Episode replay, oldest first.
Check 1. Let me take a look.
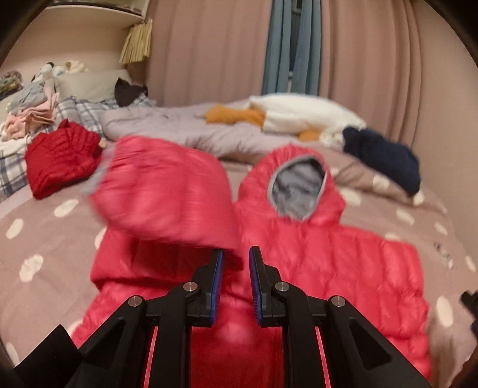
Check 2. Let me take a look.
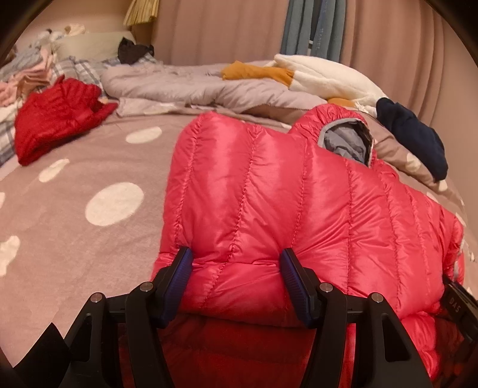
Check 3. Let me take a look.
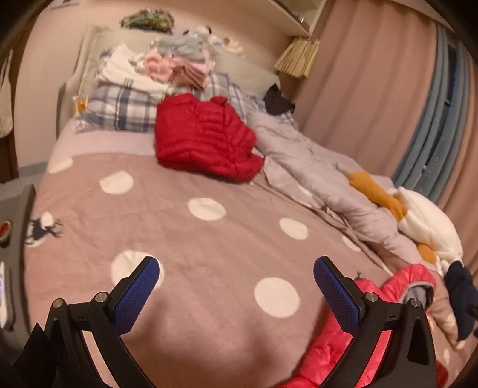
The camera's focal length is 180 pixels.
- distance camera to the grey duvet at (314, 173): 57.6 cm
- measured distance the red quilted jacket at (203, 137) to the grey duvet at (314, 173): 38.1 cm
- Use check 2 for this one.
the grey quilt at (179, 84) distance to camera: 45.3 cm
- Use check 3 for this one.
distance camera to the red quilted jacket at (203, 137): 39.6 cm
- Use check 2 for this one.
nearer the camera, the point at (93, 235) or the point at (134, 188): the point at (93, 235)
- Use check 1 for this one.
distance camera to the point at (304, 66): 85.2 cm
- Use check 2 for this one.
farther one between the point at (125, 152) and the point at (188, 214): the point at (125, 152)
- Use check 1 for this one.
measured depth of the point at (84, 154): 36.6 cm
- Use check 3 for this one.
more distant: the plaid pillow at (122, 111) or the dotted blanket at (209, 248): the plaid pillow
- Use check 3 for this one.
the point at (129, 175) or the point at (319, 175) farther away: the point at (319, 175)
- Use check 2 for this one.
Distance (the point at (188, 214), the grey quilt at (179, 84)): 52.5 cm
